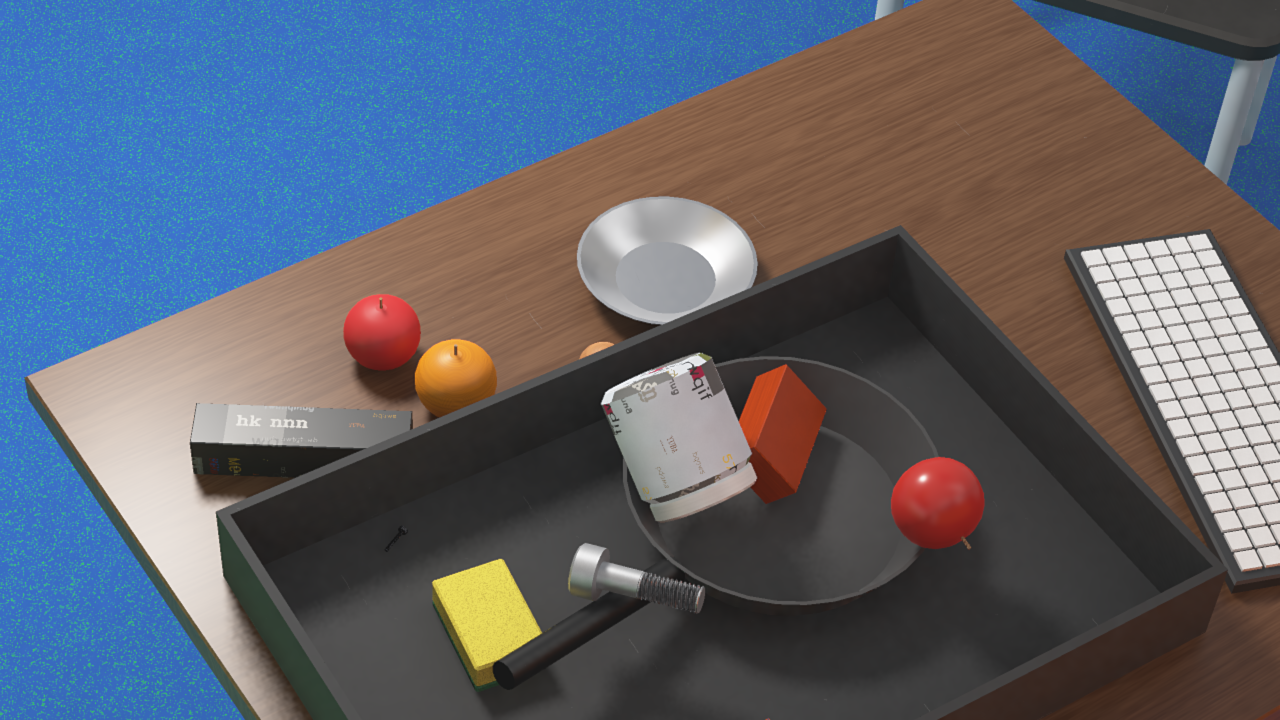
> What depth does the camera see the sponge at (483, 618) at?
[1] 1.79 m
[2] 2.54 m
1
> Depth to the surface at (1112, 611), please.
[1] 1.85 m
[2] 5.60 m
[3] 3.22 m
1
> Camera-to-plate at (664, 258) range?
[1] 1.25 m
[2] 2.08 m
2
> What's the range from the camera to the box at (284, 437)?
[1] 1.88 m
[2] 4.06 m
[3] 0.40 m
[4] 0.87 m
1
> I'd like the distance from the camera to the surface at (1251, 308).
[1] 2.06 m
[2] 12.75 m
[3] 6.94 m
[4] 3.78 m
1
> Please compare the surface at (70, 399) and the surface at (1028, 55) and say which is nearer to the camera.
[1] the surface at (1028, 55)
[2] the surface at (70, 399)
2
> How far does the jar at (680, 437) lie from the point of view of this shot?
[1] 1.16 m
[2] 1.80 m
2
